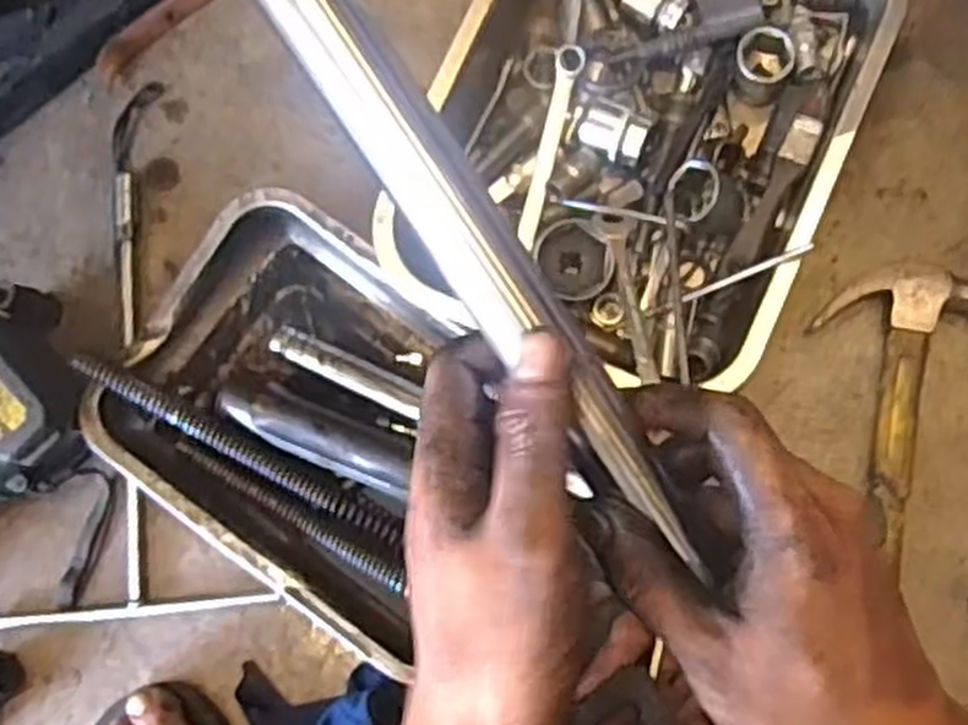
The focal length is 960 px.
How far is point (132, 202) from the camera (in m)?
0.68
